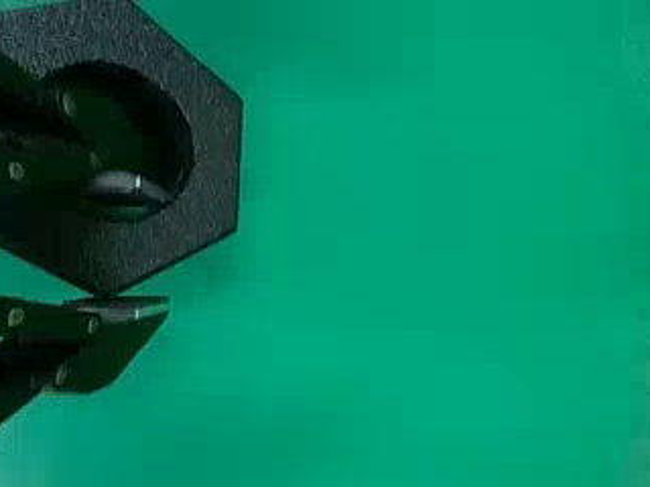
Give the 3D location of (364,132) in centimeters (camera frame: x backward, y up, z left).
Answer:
(-48.7, 12.3, -4.4)

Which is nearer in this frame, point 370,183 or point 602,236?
point 370,183

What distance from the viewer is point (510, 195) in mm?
506

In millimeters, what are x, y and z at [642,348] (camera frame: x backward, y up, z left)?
(-529, -133, -403)

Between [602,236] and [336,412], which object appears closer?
[336,412]

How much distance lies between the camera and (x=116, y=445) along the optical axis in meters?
0.46

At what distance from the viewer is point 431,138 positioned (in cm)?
49.4

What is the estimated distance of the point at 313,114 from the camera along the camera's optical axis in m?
0.48

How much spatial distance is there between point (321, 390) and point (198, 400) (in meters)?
0.13

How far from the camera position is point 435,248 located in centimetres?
49.5

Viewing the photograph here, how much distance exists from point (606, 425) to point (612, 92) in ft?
1.36

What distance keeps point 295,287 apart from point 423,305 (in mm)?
146

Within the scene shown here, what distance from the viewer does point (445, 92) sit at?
0.50 m

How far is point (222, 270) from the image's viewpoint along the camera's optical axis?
47.0 cm

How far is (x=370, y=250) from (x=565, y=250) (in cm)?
24.2

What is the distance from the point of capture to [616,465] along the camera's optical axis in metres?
0.53
